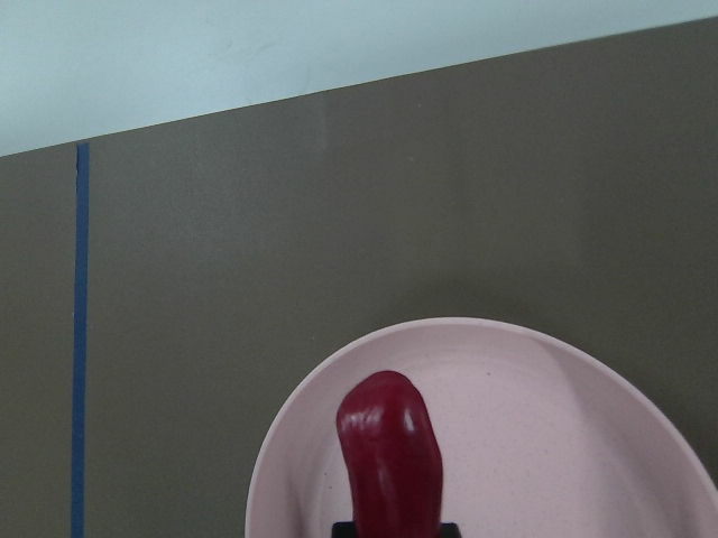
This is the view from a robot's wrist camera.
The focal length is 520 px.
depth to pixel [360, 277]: 10.8 inches.
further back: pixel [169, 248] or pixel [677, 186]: Pixel [169, 248].
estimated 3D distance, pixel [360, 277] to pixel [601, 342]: 4.7 inches.
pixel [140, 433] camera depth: 12.3 inches.
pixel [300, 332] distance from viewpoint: 11.1 inches.
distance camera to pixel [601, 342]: 9.2 inches.
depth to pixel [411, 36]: 14.7 inches.
